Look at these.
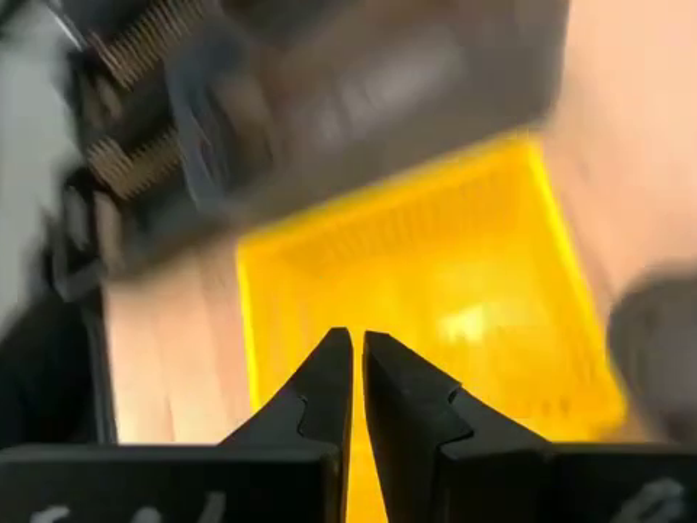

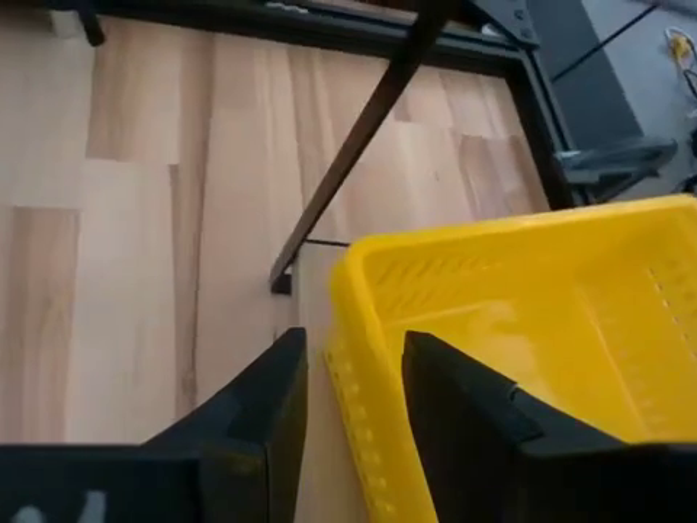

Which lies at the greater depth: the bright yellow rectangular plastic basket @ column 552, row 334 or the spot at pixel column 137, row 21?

the spot at pixel column 137, row 21

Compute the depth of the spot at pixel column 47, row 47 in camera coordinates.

around 24.5 cm

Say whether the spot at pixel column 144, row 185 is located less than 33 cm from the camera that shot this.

yes

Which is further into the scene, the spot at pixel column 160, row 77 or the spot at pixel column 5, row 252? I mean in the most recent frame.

the spot at pixel column 160, row 77

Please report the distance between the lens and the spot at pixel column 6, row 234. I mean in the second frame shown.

around 20.1 cm

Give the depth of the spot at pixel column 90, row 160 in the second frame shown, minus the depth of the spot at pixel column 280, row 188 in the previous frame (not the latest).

-8.4 cm

